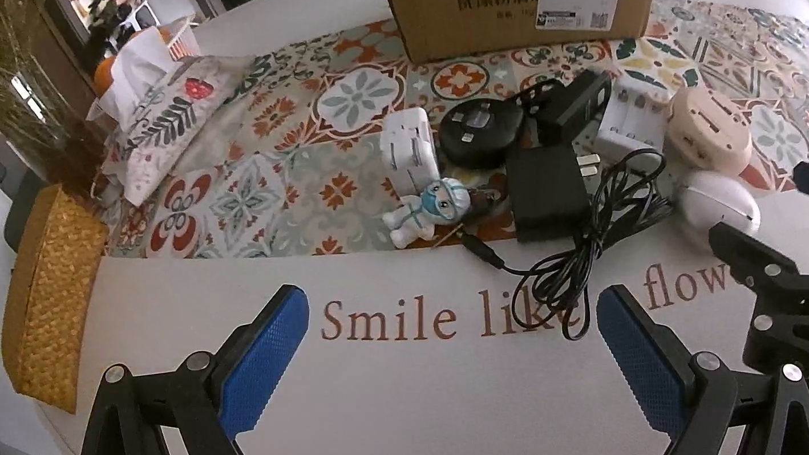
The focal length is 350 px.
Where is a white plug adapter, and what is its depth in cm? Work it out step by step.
Position in the image: (408, 146)
Edge pixels: (400, 110), (417, 194)
Apparent span = sqrt((417 - 400)^2 + (194 - 110)^2) = 86 px
Actual span: about 5.3 cm
Distance = focal length * actual span / apparent span = 350 * 5.3 / 86 = 21.6 cm
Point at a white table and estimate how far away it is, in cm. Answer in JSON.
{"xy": [457, 429], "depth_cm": 15.0}
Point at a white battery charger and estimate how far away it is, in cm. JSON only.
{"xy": [631, 124], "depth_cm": 22.7}
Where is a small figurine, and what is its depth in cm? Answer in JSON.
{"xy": [434, 209], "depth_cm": 19.7}
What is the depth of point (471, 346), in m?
0.174
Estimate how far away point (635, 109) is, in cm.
23.6
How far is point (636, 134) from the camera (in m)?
0.219
